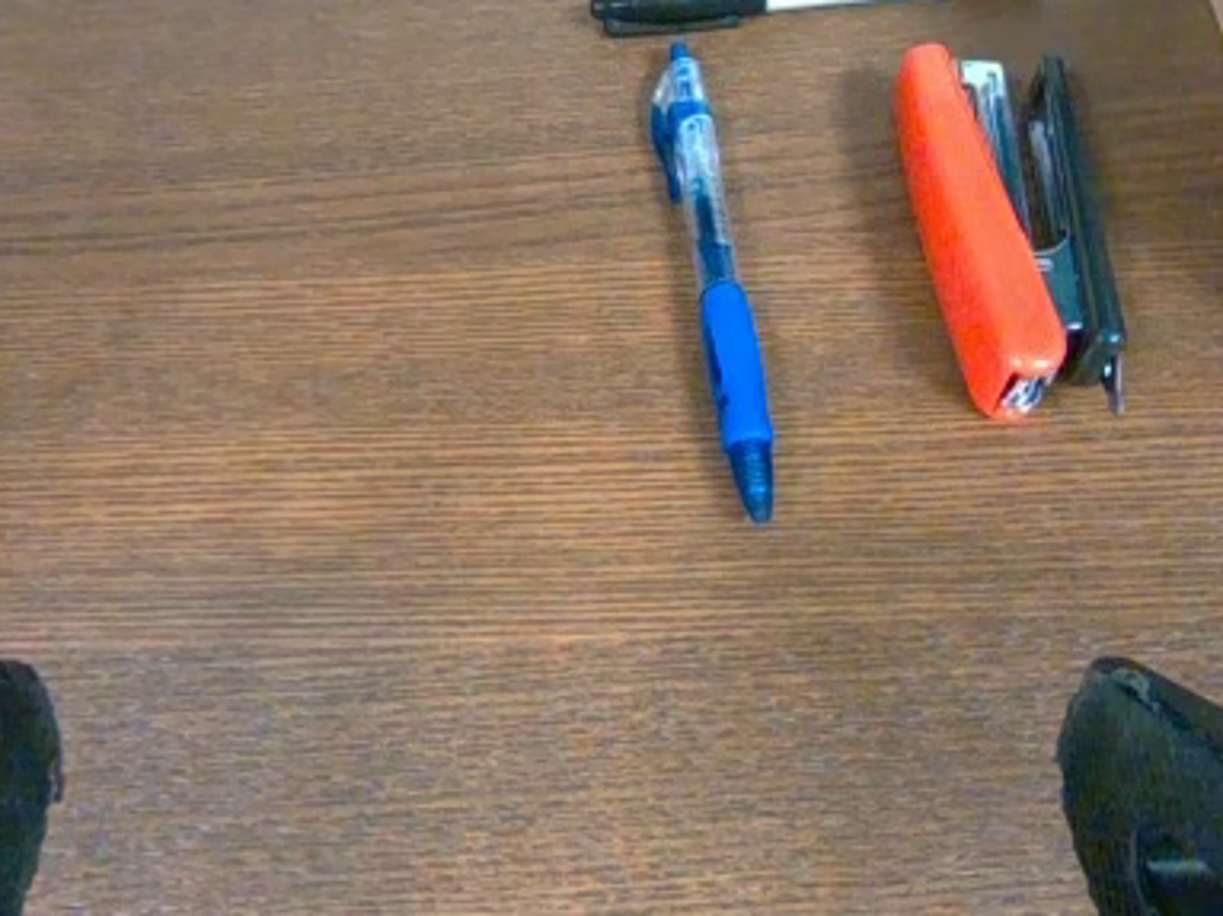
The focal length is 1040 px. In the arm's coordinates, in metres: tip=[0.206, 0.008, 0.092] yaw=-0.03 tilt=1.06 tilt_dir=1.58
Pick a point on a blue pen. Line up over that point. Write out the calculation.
Blue pen: at (684, 129)
Going straight down, the gripper lands at: (601, 877)
Error right in the picture ≈ 0.024 m
Error up in the picture ≈ 0.175 m
Picture right, in the arm's axes = (cos(yaw), sin(yaw)) = (cos(-0.03), sin(-0.03)) = (1.000, -0.030)
Picture up, in the arm's axes = (-sin(yaw), cos(yaw)) = (0.030, 1.000)
Move = error right × picture right + error up × picture up = 0.024 × (1.000, -0.030) + 0.175 × (0.030, 1.000) = (0.029, 0.174) m
Goal = tip + move = (0.206, 0.008) + (0.029, 0.174) = (0.235, 0.182) m
Length of the move = √(0.029² + 0.174²) = 0.176 m
Lined up before the move (within 0.02 m)? 0.176 ≥ 0.02, so no
